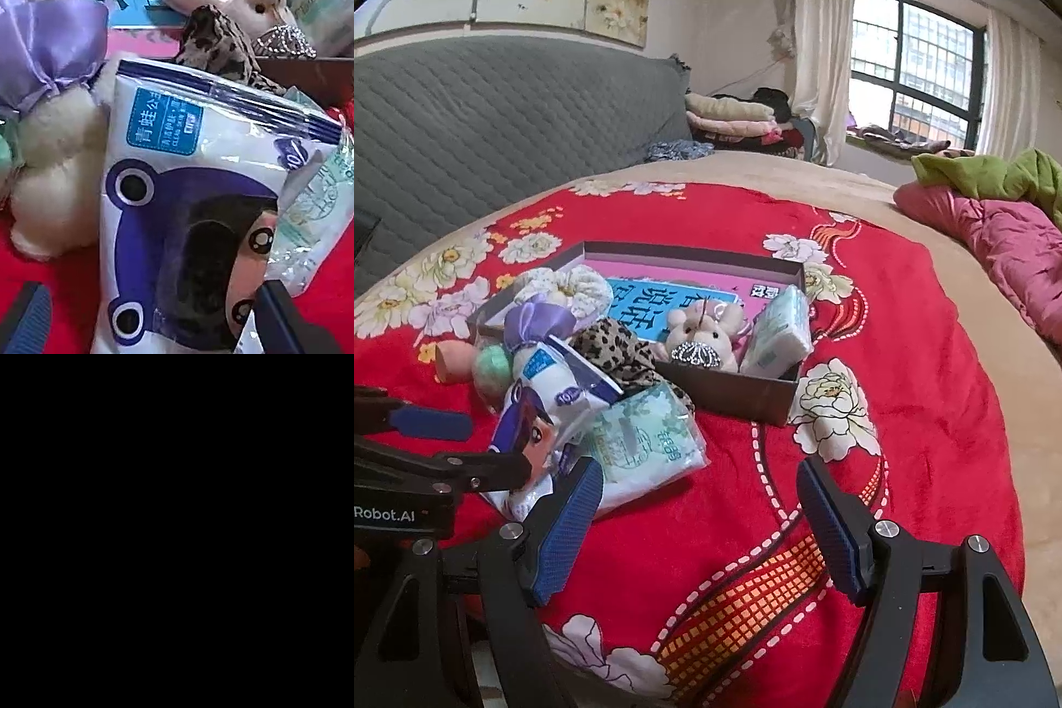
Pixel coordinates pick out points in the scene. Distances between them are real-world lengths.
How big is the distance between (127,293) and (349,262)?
0.388 feet

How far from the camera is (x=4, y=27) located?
4.71 inches

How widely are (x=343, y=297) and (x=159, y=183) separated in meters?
0.11

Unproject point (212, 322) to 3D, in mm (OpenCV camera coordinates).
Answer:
(12, 48, 128)

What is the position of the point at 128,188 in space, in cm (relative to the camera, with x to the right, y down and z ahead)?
(-1.4, 0.3, 11.9)

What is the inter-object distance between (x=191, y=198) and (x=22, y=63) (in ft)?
0.23

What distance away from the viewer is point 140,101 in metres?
0.12

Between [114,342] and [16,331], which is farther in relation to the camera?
[114,342]

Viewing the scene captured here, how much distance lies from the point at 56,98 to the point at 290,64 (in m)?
0.12

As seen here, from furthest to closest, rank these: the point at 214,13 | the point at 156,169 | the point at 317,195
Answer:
the point at 317,195 > the point at 214,13 > the point at 156,169

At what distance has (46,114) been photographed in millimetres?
130

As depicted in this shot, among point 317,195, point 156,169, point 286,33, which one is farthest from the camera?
point 286,33

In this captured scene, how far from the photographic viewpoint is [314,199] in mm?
160

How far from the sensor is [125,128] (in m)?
0.12

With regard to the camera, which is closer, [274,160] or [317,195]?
[274,160]

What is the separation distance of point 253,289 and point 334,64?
0.439 ft

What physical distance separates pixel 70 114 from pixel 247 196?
0.211 feet

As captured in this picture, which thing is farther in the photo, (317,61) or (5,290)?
(317,61)

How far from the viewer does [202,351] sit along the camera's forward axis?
0.425 feet

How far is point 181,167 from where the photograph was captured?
4.63 inches

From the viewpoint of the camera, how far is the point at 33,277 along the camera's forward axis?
5.80 inches

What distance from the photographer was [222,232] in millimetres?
123

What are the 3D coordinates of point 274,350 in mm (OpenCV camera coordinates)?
(26, 46, 99)
